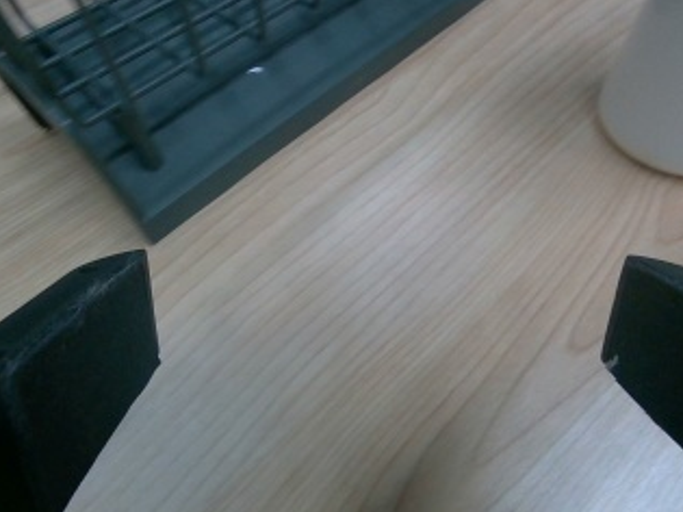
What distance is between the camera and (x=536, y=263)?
17.2 cm

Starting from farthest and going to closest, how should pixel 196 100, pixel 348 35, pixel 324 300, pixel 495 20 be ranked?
pixel 495 20 → pixel 348 35 → pixel 196 100 → pixel 324 300

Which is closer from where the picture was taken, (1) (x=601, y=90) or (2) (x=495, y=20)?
(1) (x=601, y=90)

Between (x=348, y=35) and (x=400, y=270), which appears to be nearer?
(x=400, y=270)

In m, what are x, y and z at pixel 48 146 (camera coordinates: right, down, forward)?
(-0.134, -0.050, 0.213)

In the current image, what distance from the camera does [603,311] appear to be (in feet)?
0.533

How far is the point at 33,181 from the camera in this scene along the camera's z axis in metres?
0.202

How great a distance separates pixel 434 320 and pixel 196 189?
10.2 centimetres

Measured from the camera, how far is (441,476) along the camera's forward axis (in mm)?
137

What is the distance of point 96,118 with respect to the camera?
165 millimetres

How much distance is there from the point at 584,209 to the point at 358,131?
0.322 feet

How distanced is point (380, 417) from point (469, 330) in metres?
0.042

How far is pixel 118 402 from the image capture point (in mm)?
76

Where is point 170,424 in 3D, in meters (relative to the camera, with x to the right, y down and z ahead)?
(-0.054, 0.053, 0.147)

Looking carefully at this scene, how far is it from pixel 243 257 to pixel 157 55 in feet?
0.310

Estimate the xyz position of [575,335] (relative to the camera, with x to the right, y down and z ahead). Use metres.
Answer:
(0.079, 0.027, 0.158)

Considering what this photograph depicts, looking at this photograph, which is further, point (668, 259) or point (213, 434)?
point (668, 259)

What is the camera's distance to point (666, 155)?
0.603 ft

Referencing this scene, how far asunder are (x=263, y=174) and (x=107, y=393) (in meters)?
0.137

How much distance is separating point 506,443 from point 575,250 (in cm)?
7.7

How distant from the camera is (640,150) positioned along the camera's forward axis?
19.0 cm

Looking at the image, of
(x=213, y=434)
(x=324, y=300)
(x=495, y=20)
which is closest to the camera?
(x=213, y=434)

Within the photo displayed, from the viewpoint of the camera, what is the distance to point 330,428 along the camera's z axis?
145mm
